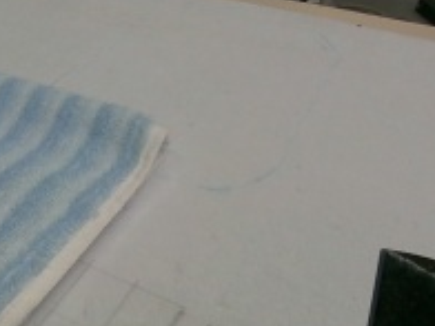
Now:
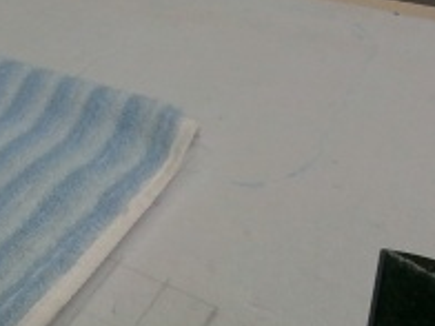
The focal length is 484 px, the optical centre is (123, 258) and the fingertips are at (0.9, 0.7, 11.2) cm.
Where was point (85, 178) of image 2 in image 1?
[57, 184]
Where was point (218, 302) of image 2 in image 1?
[185, 302]
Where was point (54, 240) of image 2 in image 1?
[26, 244]
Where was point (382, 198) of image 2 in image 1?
[343, 202]
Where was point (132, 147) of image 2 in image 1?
[103, 154]
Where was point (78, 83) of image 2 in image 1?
[51, 92]
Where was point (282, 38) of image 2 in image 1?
[250, 49]
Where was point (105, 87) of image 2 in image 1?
[77, 96]
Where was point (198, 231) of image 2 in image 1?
[166, 234]
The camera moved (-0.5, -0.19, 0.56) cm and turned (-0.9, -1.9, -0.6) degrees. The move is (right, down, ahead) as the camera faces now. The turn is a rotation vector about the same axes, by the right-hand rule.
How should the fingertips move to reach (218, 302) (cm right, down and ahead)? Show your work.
In image 1: (185, 302)
Lens distortion: small
With the camera's turn undone = (185, 302) rotated by (0.9, 1.9, 0.6) degrees = (201, 295)
Shift in x = 201 − 218 = -17 px
Pixels from centre = 201 − 123 = 78 px
Depth = (focal length × move right − pixels from centre × move ahead) ÷ shift = (484 × (-0.5) − 78 × 0.56) ÷ (-17) = (-242 − 43.68) ÷ (-17) = -285.68 ÷ (-17) = 16.8 cm
Right of the camera = (x − centre x) × depth ÷ focal length = (218 − 123) × 16.8 ÷ 484 = 3.3 cm
Down from the camera = (y − centre y) × depth ÷ focal length = (302 − 258) × 16.8 ÷ 484 = 1.5 cm
From the fingertips = (right, down, depth) − fingertips = (3.3, 1.5, 16.8) − (0.9, 0.7, 11.2) = (2.4, 0.8, 5.6) cm
Between the fingers? no
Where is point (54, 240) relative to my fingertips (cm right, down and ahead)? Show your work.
In image 1: (26, 244)
Lens distortion: small, but the shift is too small to rely on once the turn is undone
Depth ≈ 18.3 cm
Right of the camera = (x − centre x) × depth ÷ focal length = (54 − 123) × 18.3 ÷ 484 = -2.6 cm
Down from the camera = (y − centre y) × depth ÷ focal length = (240 − 258) × 18.3 ÷ 484 = -0.7 cm
From the fingertips = (right, down, depth) − fingertips = (-2.6, -0.7, 18.3) − (0.9, 0.7, 11.2) = (-3.5, -1.4, 7.1) cm
Between the fingers? no
